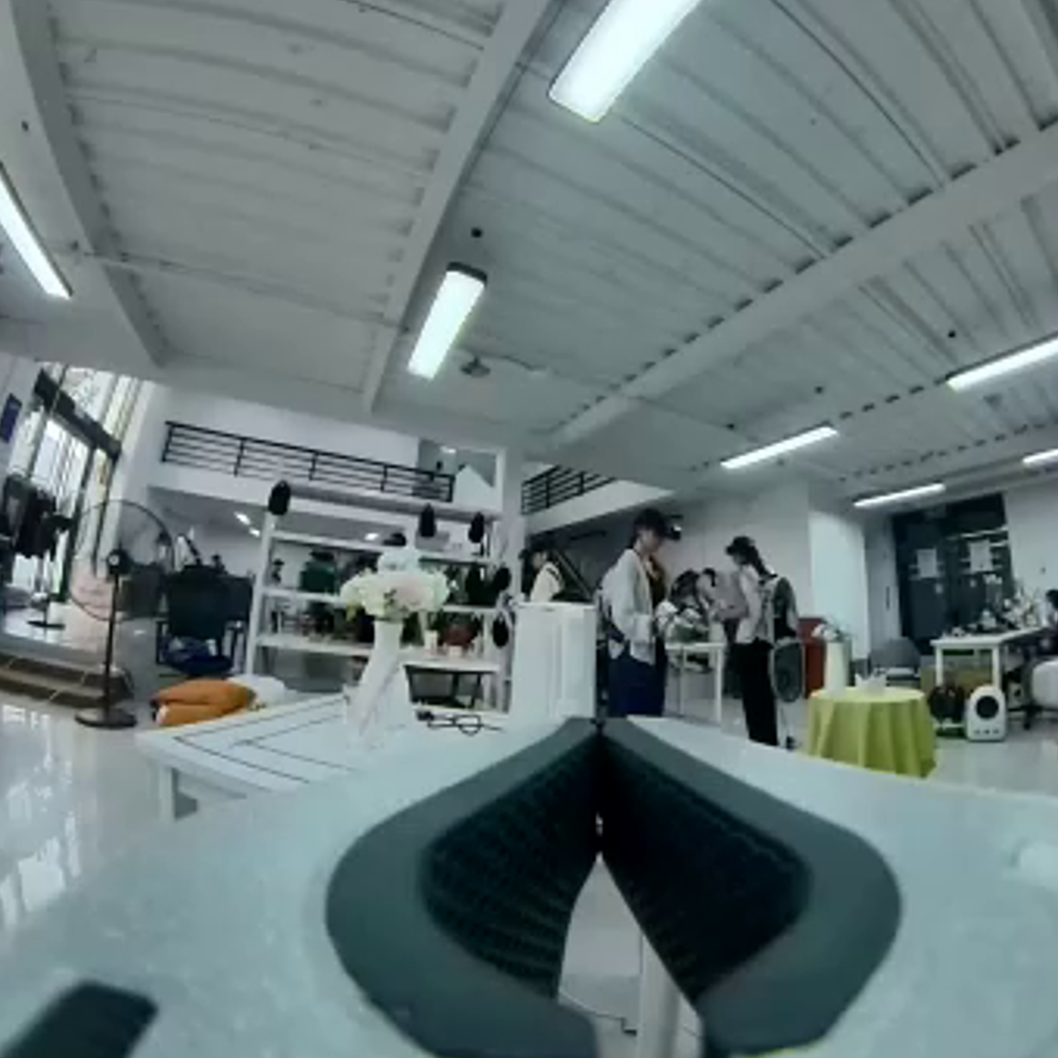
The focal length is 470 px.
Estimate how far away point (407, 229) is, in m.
2.21
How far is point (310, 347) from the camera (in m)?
3.29
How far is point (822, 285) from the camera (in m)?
2.38
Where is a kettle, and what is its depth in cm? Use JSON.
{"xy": [550, 660], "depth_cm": 70.4}
